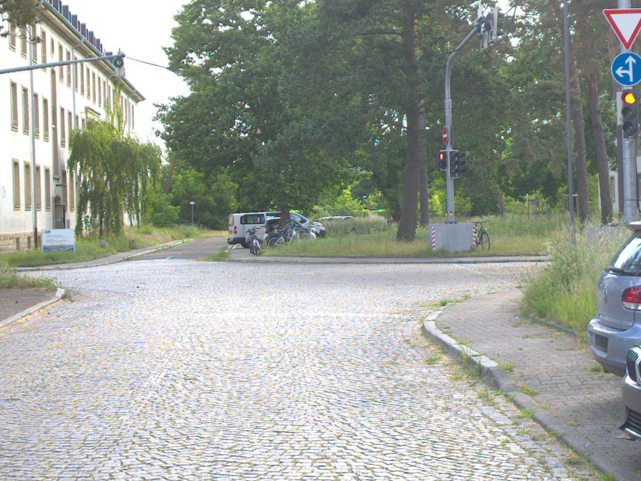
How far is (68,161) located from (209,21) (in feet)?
39.4

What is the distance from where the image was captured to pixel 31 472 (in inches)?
347

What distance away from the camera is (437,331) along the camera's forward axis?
59.8ft

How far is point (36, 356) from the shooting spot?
16.5 metres

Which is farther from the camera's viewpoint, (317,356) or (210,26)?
(210,26)

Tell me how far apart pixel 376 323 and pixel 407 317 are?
1.38 meters

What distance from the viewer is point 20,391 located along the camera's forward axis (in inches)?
515

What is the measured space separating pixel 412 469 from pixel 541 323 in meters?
9.65

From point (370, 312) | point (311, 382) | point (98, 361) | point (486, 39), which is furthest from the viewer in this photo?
point (486, 39)

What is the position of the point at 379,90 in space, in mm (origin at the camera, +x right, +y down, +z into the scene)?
(2208, -5566, 53729)

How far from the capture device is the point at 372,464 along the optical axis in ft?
29.2

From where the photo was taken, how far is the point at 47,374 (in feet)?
47.4

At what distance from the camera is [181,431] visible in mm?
10257

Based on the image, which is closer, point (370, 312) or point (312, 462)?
point (312, 462)

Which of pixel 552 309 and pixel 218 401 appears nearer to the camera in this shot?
pixel 218 401

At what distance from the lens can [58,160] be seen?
235 feet

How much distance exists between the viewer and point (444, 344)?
55.3 ft

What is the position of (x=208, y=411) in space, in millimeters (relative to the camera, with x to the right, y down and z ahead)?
(-885, 1342, 11348)

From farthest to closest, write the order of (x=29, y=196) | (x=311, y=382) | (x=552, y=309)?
(x=29, y=196)
(x=552, y=309)
(x=311, y=382)

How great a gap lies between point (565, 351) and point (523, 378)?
77.7 inches

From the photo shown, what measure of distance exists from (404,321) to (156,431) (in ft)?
36.5

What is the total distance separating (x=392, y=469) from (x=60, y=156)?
6511 centimetres

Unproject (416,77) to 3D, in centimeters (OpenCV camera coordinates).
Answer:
(369, -622, 5506)
